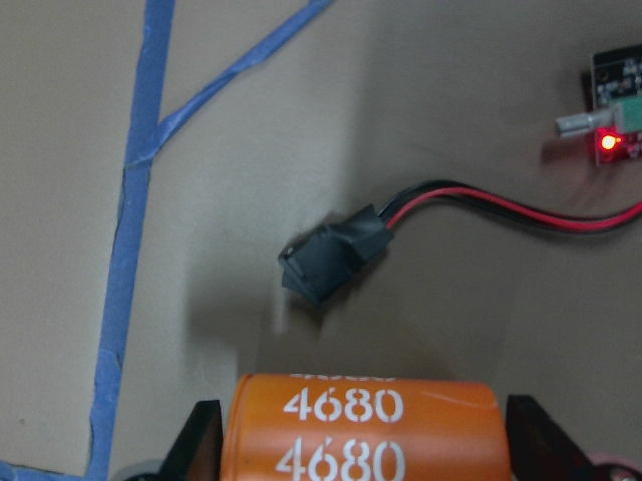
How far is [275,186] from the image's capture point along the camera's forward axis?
16.1 centimetres

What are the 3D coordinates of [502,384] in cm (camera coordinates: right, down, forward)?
(6.4, 5.1, 16.8)

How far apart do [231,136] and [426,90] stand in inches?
2.66

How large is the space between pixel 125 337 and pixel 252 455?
73mm

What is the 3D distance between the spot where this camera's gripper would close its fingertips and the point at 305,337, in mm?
31

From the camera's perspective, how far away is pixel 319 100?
0.16 m

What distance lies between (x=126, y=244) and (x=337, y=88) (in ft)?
0.30

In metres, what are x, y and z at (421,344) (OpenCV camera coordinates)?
(0.035, 0.036, 0.167)

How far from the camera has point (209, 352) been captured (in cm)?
17.0

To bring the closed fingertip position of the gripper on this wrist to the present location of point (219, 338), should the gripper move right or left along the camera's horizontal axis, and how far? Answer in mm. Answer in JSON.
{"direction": "left", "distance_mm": 51}

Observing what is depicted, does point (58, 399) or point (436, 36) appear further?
point (58, 399)

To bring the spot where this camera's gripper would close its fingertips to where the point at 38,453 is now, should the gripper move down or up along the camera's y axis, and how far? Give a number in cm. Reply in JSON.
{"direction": "down", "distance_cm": 2.4}

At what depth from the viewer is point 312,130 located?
0.16m

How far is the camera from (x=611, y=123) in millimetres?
141

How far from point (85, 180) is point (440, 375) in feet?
0.47

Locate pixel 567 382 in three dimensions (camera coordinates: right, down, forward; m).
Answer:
(0.087, 0.050, 0.167)

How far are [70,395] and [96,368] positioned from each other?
16 mm

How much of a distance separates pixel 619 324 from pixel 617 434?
4.2 cm

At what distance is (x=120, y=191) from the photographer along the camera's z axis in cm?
16.4

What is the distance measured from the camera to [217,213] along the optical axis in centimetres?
16.3

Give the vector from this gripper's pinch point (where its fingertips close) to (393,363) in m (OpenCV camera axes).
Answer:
(0.013, -0.014, 0.008)

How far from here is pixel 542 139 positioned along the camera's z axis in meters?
0.15

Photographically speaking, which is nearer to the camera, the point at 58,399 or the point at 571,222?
the point at 571,222

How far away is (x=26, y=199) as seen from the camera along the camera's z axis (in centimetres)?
16.6
